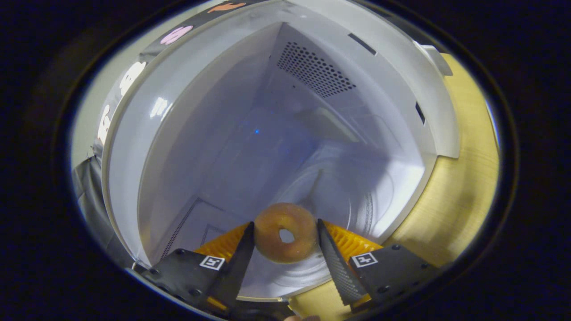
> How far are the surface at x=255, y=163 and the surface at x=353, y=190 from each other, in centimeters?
About 20.7 centimeters, straight-line.
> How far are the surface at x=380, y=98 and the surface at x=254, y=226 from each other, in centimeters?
About 15.3 centimeters, straight-line.
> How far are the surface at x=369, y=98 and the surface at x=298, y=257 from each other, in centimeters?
About 14.8 centimeters, straight-line.
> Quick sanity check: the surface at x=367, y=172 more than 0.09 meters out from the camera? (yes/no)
Yes.
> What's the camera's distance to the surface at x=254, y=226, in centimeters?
It's 11.9 centimeters away.
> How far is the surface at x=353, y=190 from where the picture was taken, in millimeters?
About 156 millimeters from the camera.
